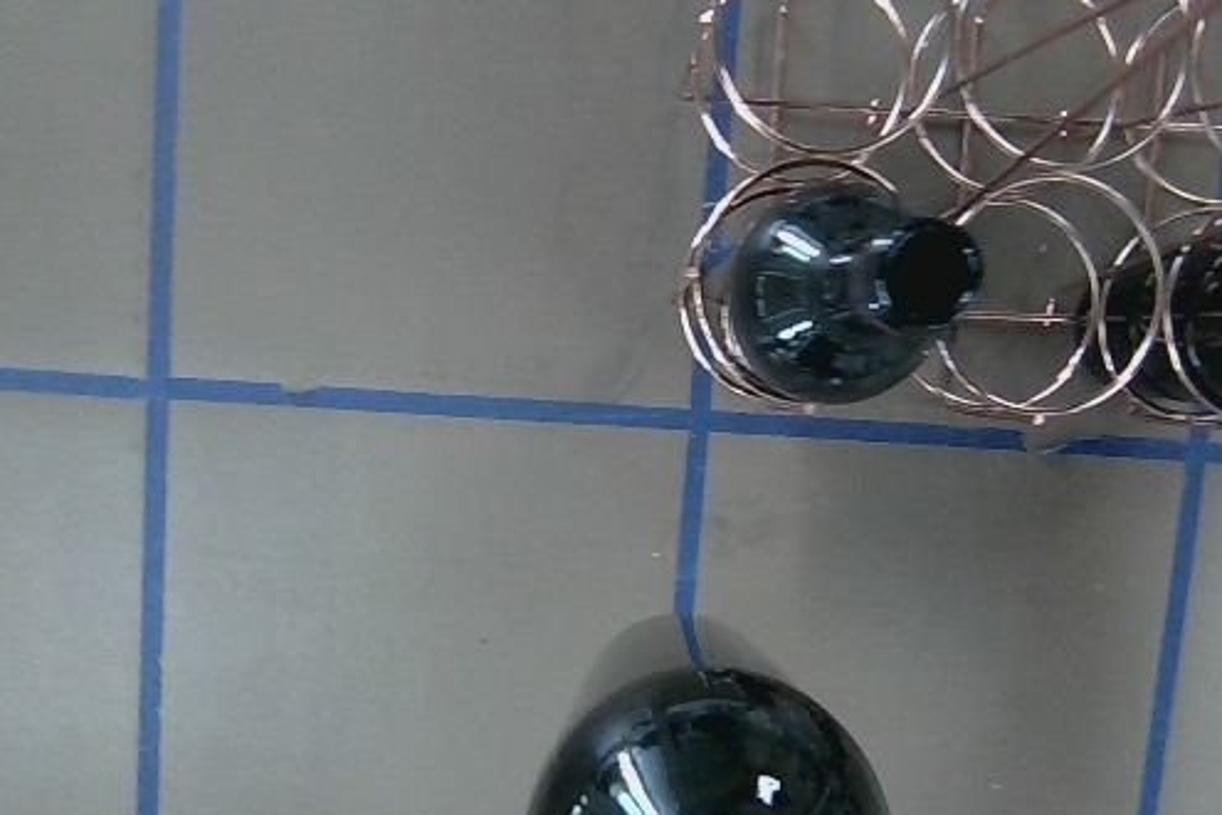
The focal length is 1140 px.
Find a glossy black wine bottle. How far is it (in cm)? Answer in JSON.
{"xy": [803, 272], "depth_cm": 34.6}
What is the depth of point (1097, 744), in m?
0.56
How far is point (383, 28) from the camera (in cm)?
49.8
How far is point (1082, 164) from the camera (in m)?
0.51
